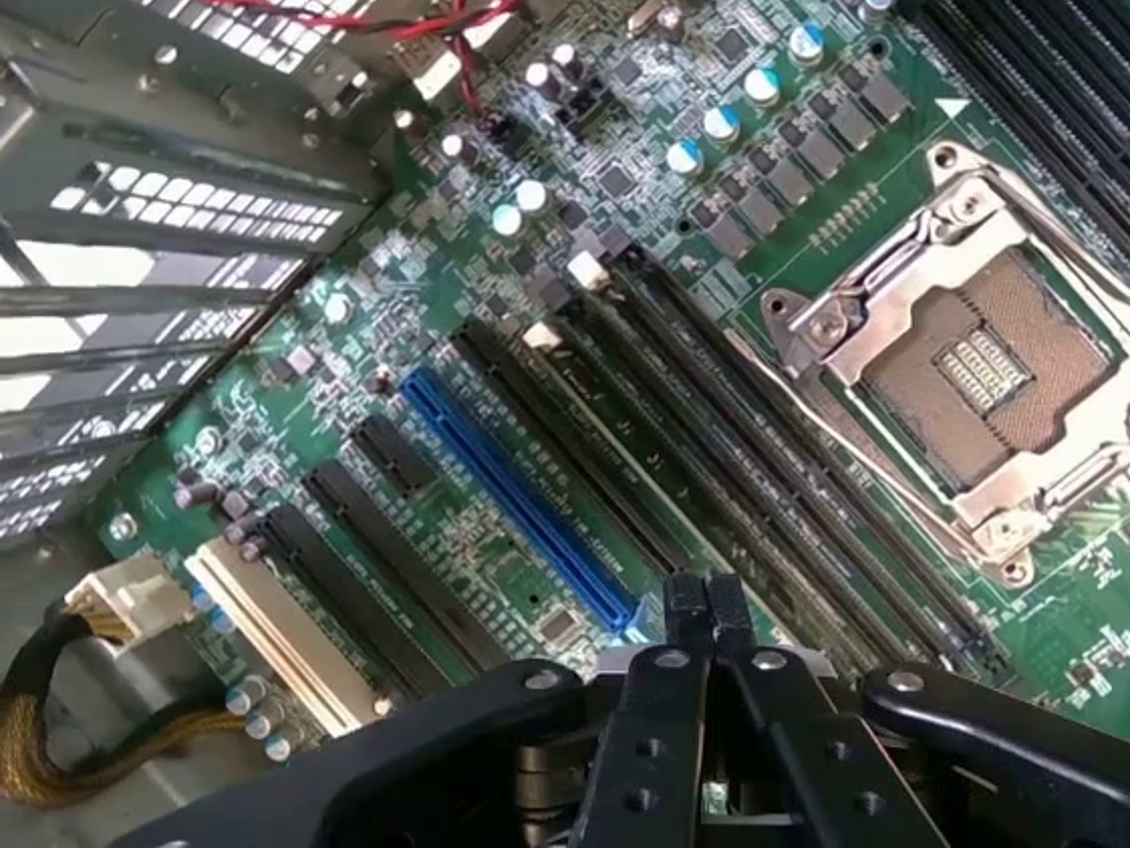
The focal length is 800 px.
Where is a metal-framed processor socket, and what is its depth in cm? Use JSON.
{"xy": [987, 367], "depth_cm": 20.2}
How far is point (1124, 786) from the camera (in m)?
0.079
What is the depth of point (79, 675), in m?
0.220
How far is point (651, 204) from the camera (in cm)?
21.2
